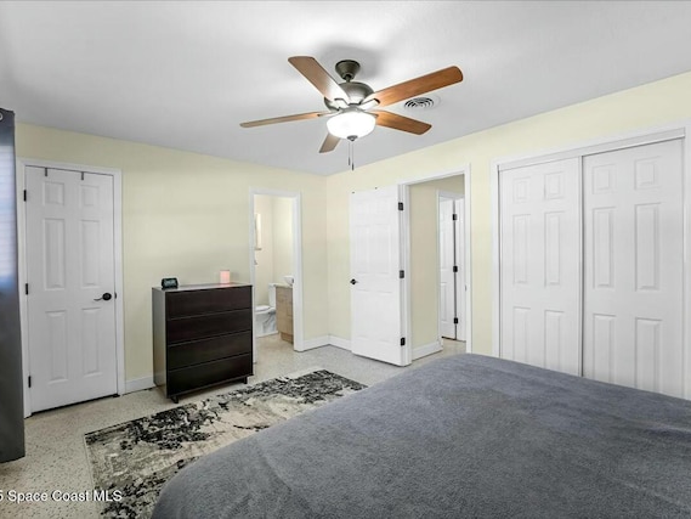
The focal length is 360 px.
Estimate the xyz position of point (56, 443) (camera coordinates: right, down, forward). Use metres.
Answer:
(-2.04, 1.30, 2.52)

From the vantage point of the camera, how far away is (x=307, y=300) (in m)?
4.86

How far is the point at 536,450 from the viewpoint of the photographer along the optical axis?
119 centimetres

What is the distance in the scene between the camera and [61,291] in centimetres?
311

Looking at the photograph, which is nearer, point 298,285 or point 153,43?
point 153,43

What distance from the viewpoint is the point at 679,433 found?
127cm

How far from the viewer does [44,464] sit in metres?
2.26

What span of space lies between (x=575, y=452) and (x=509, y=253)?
2191 millimetres

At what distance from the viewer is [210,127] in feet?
10.0

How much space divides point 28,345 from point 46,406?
54 centimetres

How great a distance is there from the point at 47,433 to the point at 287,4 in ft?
10.8

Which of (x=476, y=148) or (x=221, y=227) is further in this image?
(x=221, y=227)

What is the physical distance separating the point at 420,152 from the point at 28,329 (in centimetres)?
396

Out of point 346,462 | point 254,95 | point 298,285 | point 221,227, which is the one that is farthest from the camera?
point 298,285

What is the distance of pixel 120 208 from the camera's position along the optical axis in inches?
133

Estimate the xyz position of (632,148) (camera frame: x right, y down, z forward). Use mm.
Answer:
(2023, -779, 2510)

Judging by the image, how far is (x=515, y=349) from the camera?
10.2 feet

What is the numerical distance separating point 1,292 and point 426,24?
2.72m

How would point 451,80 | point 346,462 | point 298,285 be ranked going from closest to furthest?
point 346,462 → point 451,80 → point 298,285

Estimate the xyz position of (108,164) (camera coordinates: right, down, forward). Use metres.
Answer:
(-2.20, -0.88, 3.31)

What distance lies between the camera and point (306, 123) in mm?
2980

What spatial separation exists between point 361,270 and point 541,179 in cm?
229
